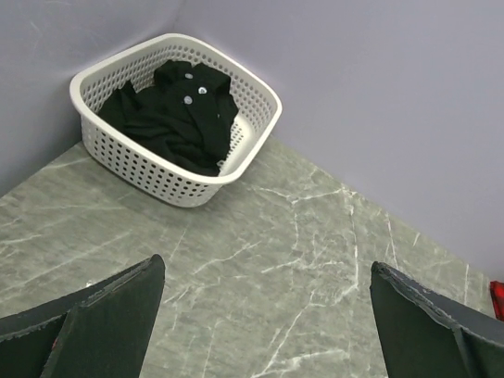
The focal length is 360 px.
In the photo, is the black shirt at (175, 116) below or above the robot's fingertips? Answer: above
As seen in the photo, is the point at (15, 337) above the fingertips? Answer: no
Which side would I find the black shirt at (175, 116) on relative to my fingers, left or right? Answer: left
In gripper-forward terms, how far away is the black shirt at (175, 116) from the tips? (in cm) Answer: 36.9cm
